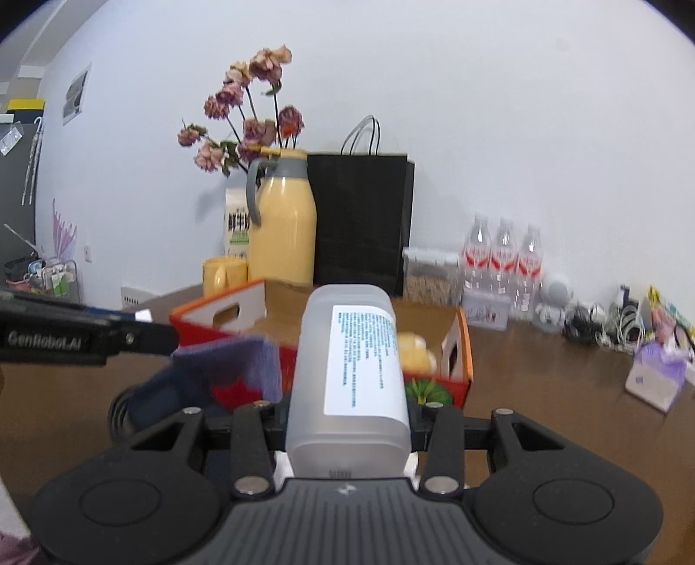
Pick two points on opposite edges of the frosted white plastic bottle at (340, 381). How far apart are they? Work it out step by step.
Real span ≈ 3.5 cm
Opposite edges: (293, 381), (403, 381)
Span in the image = 403 - 293 = 110 px
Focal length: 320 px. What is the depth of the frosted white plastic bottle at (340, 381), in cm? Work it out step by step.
Depth = focal length × real span / span in the image = 320 × 3.5 / 110 = 10.2 cm
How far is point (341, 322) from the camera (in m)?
0.119
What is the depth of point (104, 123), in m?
1.060
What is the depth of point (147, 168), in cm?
101.2
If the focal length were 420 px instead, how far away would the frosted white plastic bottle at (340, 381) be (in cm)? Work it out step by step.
Depth = focal length × real span / span in the image = 420 × 3.5 / 110 = 13.4 cm
